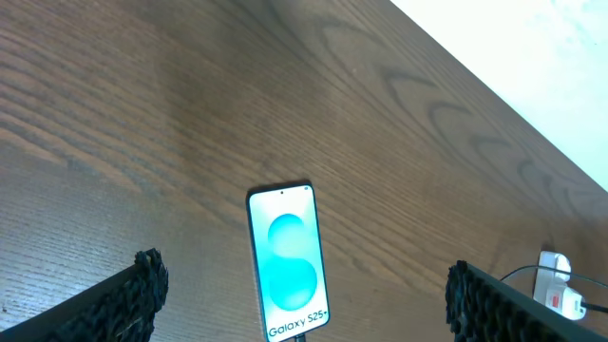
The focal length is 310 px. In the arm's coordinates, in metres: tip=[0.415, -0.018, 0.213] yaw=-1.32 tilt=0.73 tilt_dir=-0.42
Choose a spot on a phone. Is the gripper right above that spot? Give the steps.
Phone: pixel (281, 207)
Spot straight below the gripper: (190, 225)
Gap right in the image ~ 0.088 m
Gap up in the image ~ 0.017 m
Image right, in the arm's axes = (cos(yaw), sin(yaw)) = (cos(-1.32), sin(-1.32)) = (0.248, -0.969)
Image up, in the arm's axes = (-sin(yaw), cos(yaw)) = (0.969, 0.248)
Move = gap right * image right + gap up * image up = 0.088 * (0.248, -0.969) + 0.017 * (0.969, 0.248) = (0.038, -0.081) m
New position = tip + move = (0.415, -0.018) + (0.038, -0.081) = (0.453, -0.099) m
Distance to move = sqrt(0.038**2 + (-0.081)**2) = 0.089 m
Lined up (within 0.02 m)? 0.089 >= 0.02, so no
